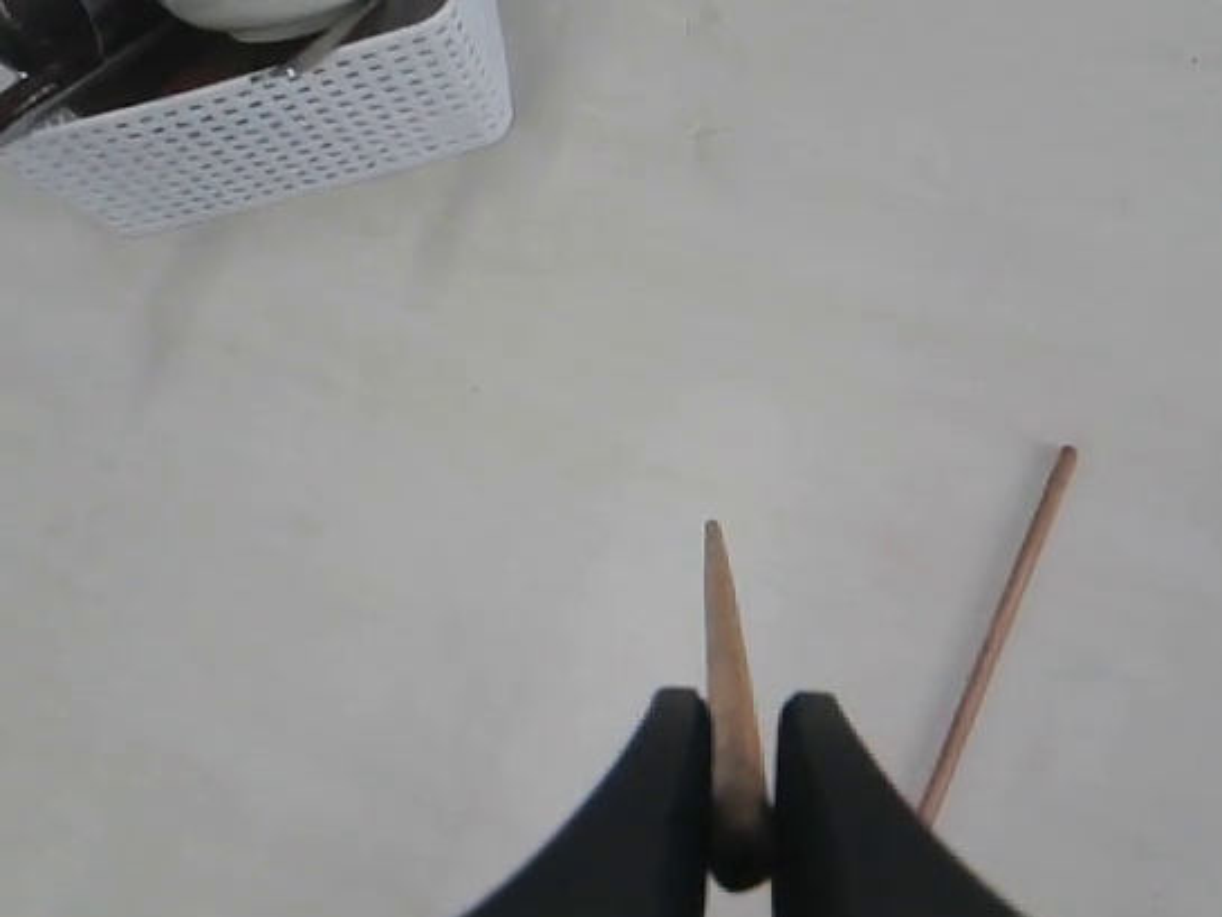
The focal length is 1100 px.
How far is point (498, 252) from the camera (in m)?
0.481
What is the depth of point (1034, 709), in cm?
40.2
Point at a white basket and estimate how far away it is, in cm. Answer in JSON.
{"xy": [411, 95], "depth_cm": 43.9}
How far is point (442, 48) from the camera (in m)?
0.418
